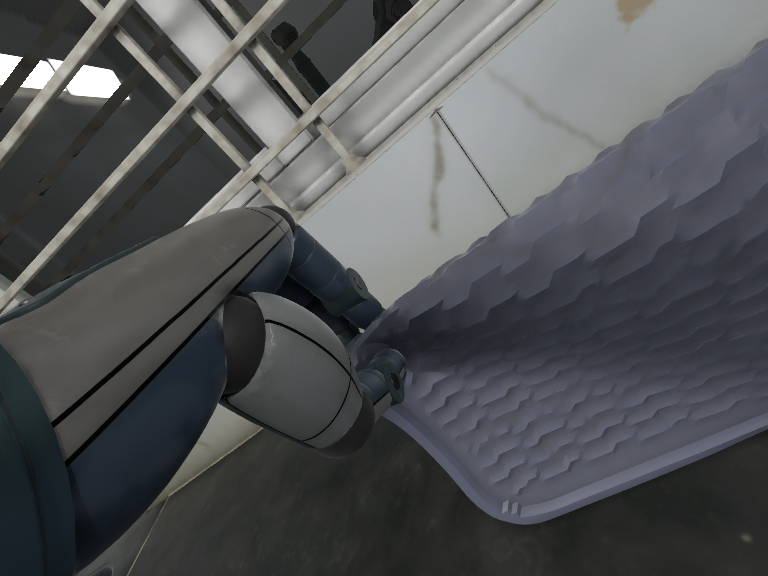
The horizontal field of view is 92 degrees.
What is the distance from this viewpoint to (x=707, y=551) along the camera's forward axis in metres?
0.160

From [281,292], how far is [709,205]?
150 millimetres

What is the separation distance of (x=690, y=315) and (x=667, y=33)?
0.379m

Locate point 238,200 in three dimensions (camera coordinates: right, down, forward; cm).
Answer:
(-21.8, -13.1, 55.7)

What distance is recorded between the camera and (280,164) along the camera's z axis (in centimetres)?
53.8

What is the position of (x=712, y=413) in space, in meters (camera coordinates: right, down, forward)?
(0.154, 0.059, 0.174)

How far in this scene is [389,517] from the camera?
28.3 cm

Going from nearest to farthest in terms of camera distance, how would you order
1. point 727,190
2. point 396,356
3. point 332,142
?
1. point 727,190
2. point 396,356
3. point 332,142

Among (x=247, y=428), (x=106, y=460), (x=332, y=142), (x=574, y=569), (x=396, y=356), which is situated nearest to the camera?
(x=106, y=460)

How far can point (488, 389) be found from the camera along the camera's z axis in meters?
0.187

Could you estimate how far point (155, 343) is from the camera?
0.060 m

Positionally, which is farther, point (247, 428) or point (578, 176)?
point (247, 428)

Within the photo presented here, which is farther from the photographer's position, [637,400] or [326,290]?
[637,400]

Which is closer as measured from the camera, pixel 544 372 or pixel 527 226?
pixel 527 226

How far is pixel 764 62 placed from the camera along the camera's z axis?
108 mm

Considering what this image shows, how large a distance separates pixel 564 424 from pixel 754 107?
0.149 metres

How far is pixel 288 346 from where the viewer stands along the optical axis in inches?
3.25

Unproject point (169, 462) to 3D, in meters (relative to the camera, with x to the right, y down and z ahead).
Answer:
(-0.035, 0.028, 0.060)

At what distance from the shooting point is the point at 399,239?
440 mm

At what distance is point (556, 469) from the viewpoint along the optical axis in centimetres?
20.2

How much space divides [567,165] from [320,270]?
0.378 m

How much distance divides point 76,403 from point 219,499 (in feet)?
1.755

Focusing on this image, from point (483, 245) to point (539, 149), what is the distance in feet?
1.074
